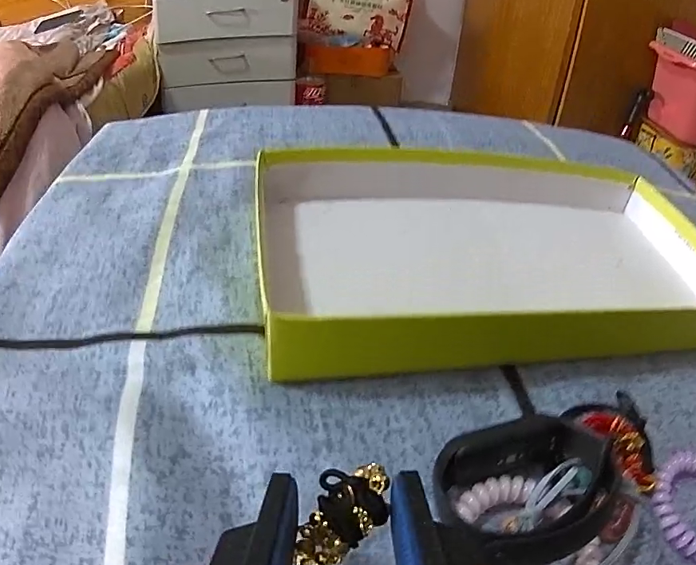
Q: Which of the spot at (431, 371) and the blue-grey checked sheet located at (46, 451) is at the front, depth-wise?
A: The blue-grey checked sheet located at (46, 451)
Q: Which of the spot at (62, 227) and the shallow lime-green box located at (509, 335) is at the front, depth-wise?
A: The shallow lime-green box located at (509, 335)
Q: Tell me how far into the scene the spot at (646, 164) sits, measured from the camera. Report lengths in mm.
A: Approx. 443 mm
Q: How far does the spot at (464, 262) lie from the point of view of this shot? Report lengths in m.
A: Approx. 0.259 m
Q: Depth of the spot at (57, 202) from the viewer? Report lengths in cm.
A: Approx. 28.9 cm
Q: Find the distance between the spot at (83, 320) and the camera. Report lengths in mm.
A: Approx. 204 mm
